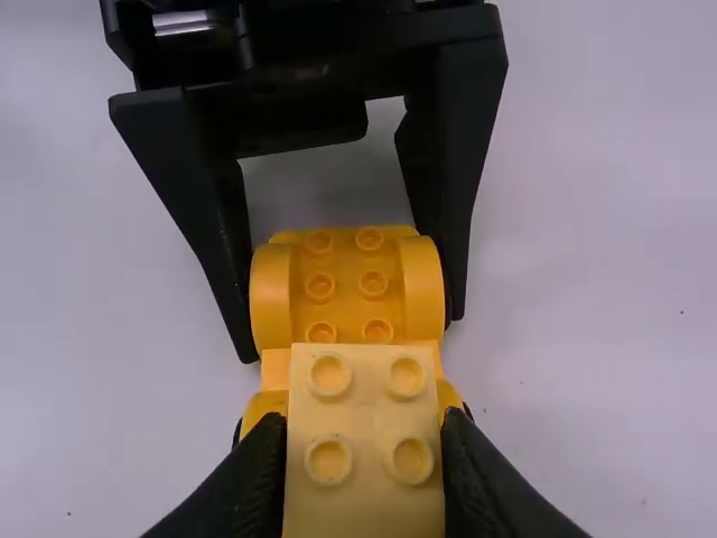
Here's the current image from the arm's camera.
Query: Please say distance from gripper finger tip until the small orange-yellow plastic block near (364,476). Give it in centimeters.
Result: 1.5 cm.
